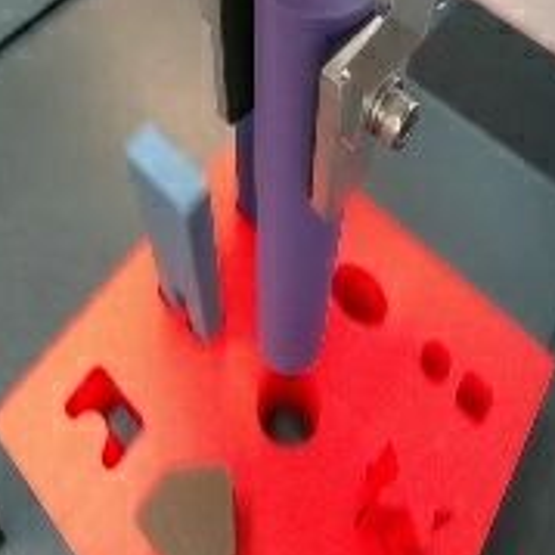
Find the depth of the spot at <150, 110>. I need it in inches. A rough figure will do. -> Approximately 17in
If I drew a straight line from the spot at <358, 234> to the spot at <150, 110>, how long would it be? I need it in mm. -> Approximately 215mm
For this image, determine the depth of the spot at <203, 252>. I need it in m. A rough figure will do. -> Approximately 0.23m
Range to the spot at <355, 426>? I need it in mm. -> Approximately 270mm
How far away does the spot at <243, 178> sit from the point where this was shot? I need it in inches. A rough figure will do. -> Approximately 11in
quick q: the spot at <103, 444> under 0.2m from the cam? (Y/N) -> N
